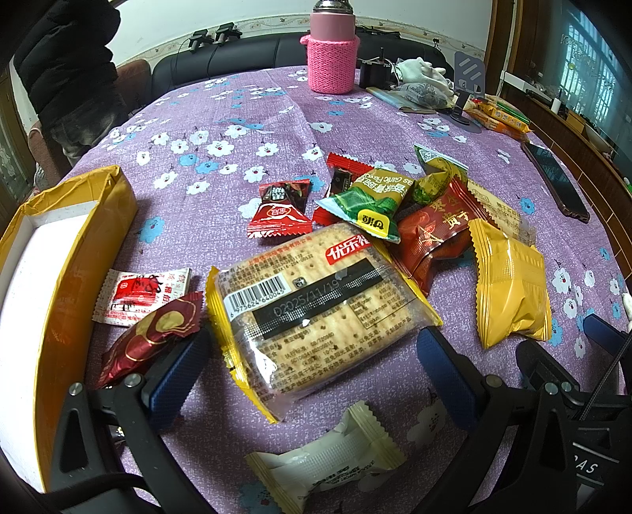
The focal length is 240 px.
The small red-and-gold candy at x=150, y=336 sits 7.9cm from the camera.
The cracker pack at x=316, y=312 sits 9.9cm from the camera.
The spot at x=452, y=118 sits 29.2cm from the camera.
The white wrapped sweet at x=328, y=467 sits 6.7cm from the camera.
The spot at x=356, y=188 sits 13.8cm from the camera.
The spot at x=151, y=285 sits 11.2cm from the camera.
